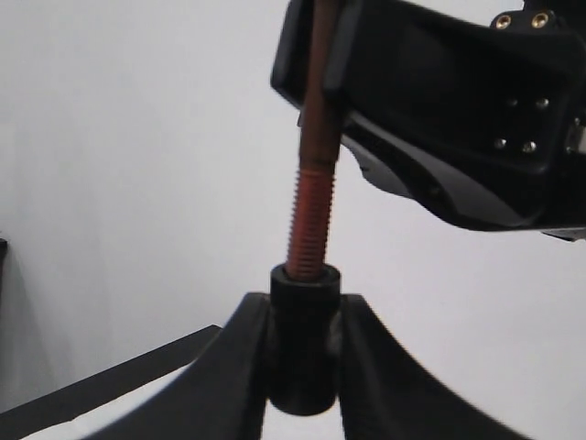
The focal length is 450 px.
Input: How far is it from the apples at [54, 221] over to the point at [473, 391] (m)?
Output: I don't see any apples in this image.
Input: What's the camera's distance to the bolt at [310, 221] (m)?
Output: 0.101 meters
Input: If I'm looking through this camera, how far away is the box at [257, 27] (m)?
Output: I can't tell, because I don't see any box.
